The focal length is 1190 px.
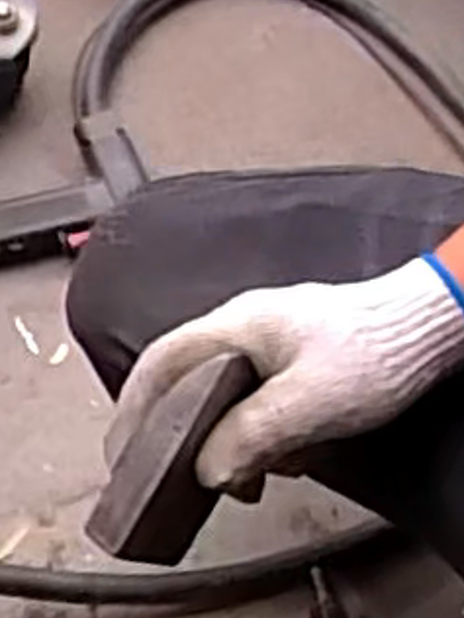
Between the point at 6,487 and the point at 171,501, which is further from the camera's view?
the point at 6,487

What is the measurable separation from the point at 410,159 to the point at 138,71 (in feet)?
0.837

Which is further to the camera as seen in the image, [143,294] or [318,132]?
[318,132]

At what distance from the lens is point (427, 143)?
3.358 feet

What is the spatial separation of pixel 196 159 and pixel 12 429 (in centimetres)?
28.2

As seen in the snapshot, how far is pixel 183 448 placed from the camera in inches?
19.33

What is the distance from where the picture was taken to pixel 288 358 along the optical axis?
49.6cm

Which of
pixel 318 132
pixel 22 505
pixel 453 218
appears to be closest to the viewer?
pixel 453 218

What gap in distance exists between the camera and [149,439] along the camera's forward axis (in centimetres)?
49.2

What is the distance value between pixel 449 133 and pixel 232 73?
204mm

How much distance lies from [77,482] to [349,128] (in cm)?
38.7

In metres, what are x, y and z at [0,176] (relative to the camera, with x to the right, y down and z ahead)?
(-0.192, -0.110, 0.997)

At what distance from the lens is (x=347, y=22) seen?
3.574 ft

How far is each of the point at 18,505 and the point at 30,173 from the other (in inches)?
10.80

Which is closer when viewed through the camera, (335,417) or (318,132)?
(335,417)

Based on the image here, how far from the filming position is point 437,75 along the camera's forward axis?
106.6 centimetres

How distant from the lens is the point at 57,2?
3.612 feet

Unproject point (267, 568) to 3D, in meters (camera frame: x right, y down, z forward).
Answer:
(0.025, 0.175, 0.841)

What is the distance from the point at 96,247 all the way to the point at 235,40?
45.1cm

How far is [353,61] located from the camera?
1074mm

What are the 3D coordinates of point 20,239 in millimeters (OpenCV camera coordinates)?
(-167, -56, 953)

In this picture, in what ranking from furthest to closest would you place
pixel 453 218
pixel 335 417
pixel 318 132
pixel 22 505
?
pixel 318 132 > pixel 22 505 > pixel 453 218 > pixel 335 417

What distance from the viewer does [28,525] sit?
874 millimetres
